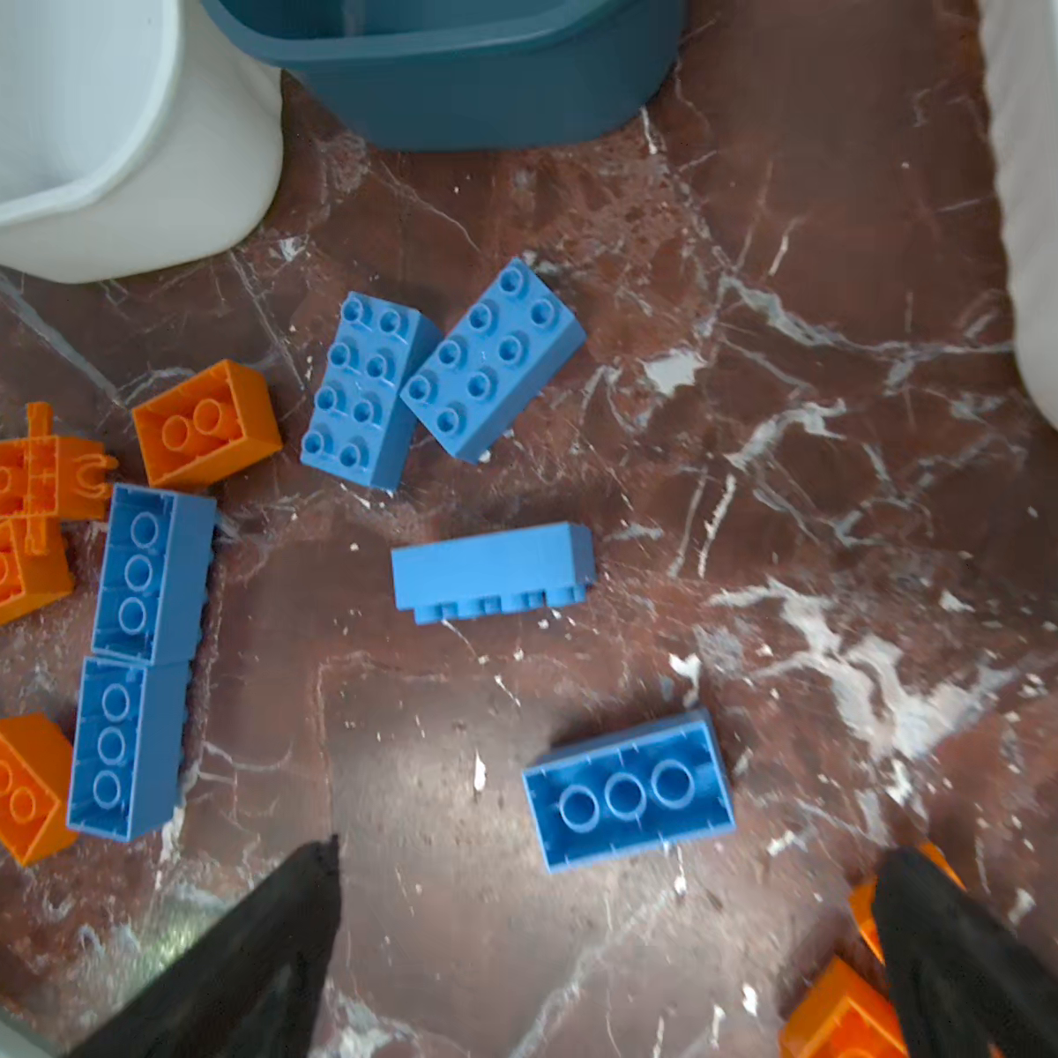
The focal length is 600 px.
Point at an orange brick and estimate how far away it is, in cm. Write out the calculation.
Location: (205, 428)
Edges: (143, 458), (268, 397)
Size in pixels = √((268 − 143)² + (458 − 397)²) = 139 px
Real size ≈ 5.5 cm
Depth = focal length × real size / size in pixels = 600 × 5.5 / 139 = 23.7 cm
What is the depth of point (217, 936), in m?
0.073
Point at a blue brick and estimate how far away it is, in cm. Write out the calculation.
Location: (517, 336)
Edges: (431, 431), (554, 294)
Size in pixels = √((554 − 431)² + (431 − 294)²) = 184 px
Real size ≈ 6.2 cm
Depth = focal length × real size / size in pixels = 600 × 6.2 / 184 = 20.2 cm
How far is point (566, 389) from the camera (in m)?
0.226
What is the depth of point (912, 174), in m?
0.202
